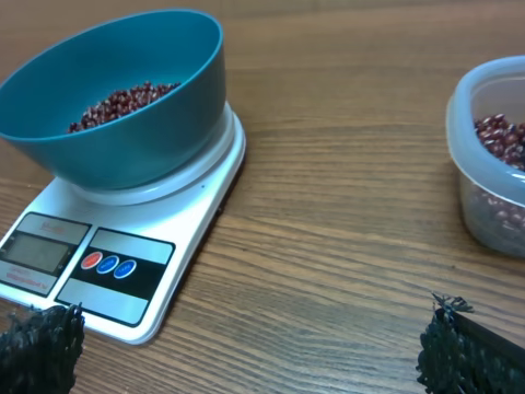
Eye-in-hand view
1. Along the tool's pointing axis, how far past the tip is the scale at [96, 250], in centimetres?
About 13.2 centimetres.
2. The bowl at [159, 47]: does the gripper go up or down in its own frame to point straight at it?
Up.
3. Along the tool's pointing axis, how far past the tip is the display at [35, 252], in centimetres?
About 14.0 centimetres.
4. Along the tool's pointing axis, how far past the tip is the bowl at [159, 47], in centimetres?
About 26.5 centimetres.
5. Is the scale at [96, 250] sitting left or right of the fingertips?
Left.
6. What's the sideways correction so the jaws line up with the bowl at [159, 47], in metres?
Left by 0.088 metres.
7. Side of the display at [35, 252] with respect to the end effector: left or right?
Left.
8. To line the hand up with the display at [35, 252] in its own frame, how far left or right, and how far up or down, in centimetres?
Left by 16.0 centimetres, then down by 7.1 centimetres.
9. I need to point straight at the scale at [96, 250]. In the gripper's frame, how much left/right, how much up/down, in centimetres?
Left by 11.1 centimetres, then down by 6.3 centimetres.
